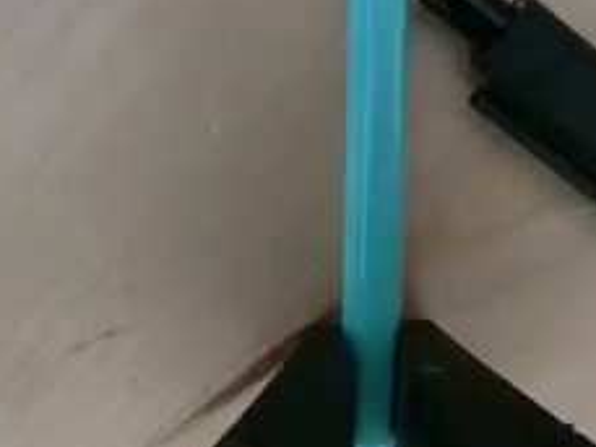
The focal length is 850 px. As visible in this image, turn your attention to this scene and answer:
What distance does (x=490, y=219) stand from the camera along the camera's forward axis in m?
0.102

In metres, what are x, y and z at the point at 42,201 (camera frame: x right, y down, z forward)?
(-0.030, -0.003, 0.098)

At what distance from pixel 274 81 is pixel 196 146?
1.2 centimetres

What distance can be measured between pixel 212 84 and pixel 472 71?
30 millimetres

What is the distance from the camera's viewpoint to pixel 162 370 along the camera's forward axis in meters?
0.105

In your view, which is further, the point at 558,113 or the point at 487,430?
the point at 558,113

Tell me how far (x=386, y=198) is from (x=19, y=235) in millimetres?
44

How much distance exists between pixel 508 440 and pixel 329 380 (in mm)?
20

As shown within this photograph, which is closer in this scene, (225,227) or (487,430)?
(487,430)

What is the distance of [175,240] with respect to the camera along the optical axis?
10.0cm

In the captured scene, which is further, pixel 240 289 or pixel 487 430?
pixel 240 289

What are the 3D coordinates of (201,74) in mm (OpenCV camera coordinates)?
(-11, -17, 96)

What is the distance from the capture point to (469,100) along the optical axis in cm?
9.8

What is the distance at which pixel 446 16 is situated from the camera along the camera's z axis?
94mm

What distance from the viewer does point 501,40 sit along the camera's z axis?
0.303 feet

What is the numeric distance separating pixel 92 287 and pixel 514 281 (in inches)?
2.02

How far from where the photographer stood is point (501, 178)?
0.101m

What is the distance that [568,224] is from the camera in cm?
10.3

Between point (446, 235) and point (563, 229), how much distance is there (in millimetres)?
14

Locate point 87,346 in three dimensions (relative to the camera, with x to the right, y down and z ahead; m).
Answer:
(-0.026, 0.015, 0.103)

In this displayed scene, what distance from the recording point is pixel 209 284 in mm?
102
